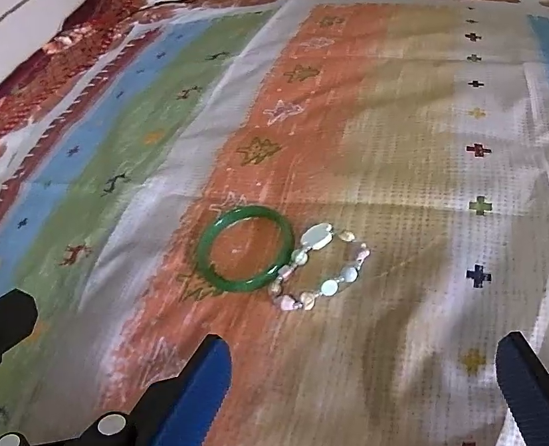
* **estimated 3D distance, the surface at <278, 311> to the surface at <106, 187>:** 24.3 cm
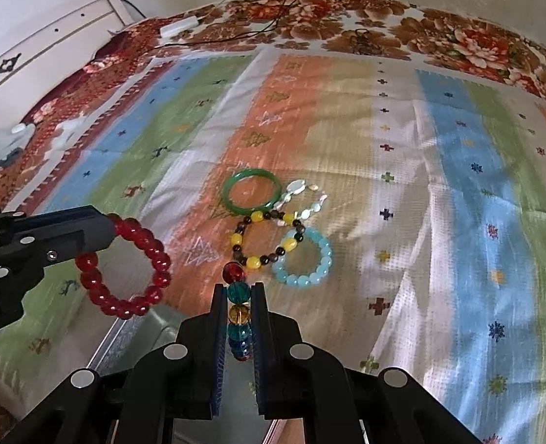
* **estimated 3D distance, the surface at <185, 186> to the surface at <268, 228>:** 13.5 cm
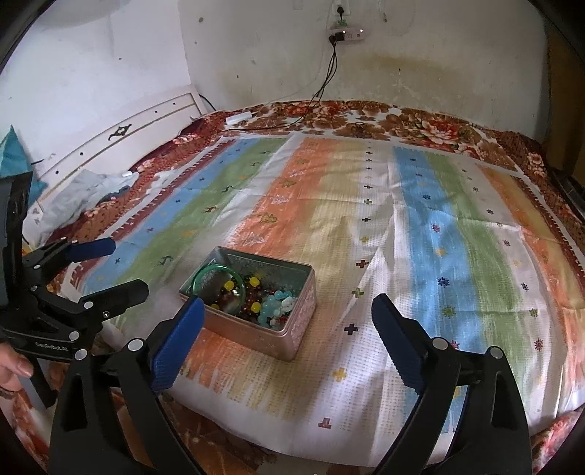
* **estimated 3D distance, the surface at <149, 98> to the surface at <245, 178>:** 92.7 cm
